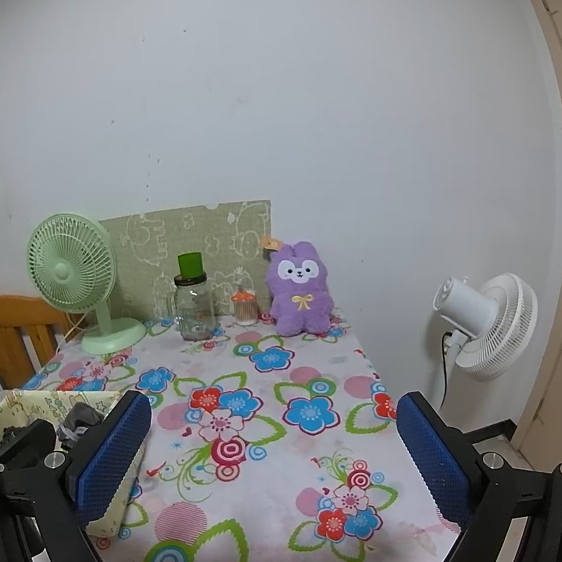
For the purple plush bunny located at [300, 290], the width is 0.129 meters.
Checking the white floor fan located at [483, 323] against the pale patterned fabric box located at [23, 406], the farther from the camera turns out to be the white floor fan.
